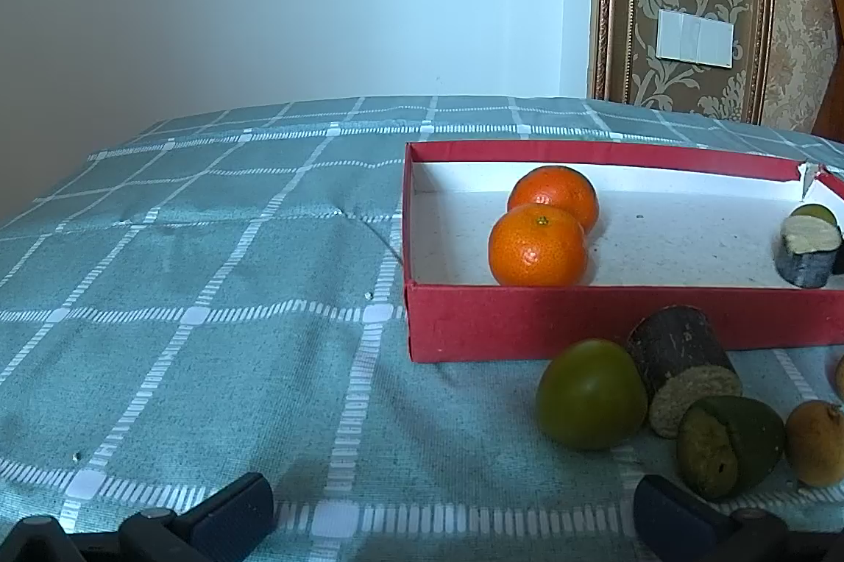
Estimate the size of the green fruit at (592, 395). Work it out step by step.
Actual span ≈ 3.4 cm
Opposite edges: (539, 422), (638, 373)
Span in the image = √((638 − 539)² + (422 − 373)²) = 110 px
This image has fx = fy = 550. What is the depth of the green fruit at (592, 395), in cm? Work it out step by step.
Distance = focal length × actual span / span in the image = 550 × 3.4 / 110 = 17.0 cm
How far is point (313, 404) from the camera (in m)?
0.187
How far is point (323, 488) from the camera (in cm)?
15.7
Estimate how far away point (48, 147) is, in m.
0.683
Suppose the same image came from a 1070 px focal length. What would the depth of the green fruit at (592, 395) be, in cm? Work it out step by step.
Distance = focal length × actual span / span in the image = 1070 × 3.4 / 110 = 33.1 cm
